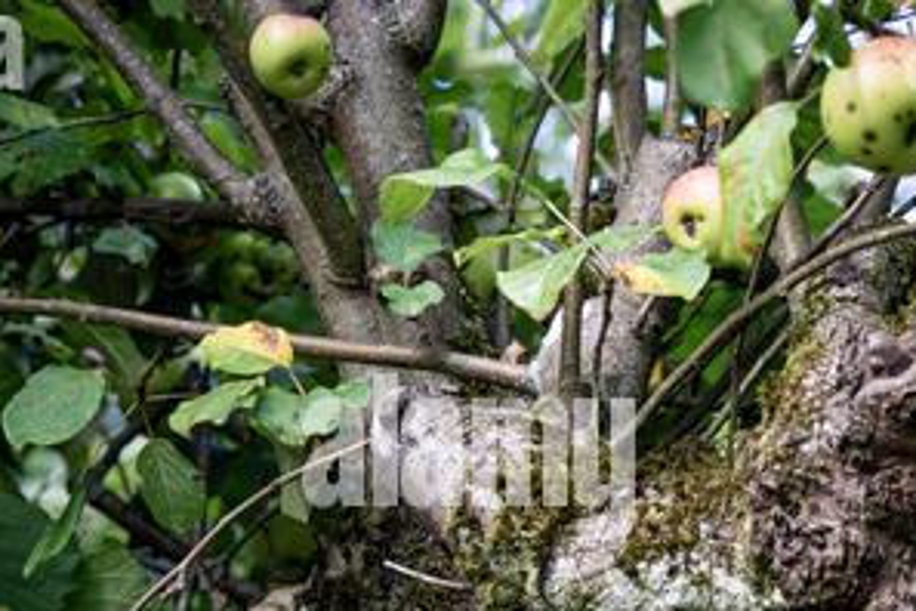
Checking: how far is the thin twig at (778, 294) from my camera right now? No need to be exact. Spell it out. -> one hundred thirty-three centimetres
Taking depth into account, what's the distance between the thin twig at (778, 294) and the yellowing leaf at (248, 350)? No need to be exact. Spell it out. -> twenty-seven centimetres
In three-dimensional space, how far apart are the green apple at (892, 106) and the point at (871, 427)? No need to be exact. Spell it out. -> seventeen centimetres
What's the camera depth reading for the green apple at (892, 106)? No need to be exact. Spell it out. -> one hundred nineteen centimetres
How far apart, point to point, are the point at (849, 288) and the point at (488, 501)? No need to be exact. Spell it out. -> twenty-one centimetres
